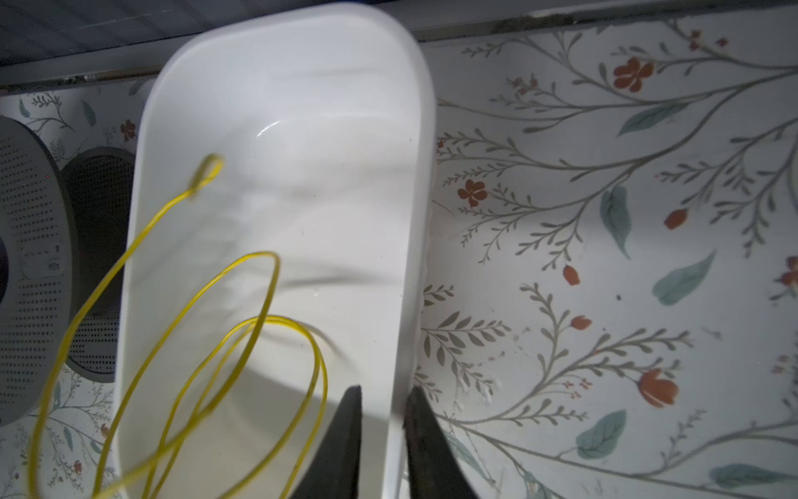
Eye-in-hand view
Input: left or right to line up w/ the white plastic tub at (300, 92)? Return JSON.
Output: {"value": "left"}
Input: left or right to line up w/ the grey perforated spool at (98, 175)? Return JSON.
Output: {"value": "left"}
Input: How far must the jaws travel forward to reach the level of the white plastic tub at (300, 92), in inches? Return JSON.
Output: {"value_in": 5.0}
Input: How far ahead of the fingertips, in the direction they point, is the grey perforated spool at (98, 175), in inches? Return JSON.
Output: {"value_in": 7.6}
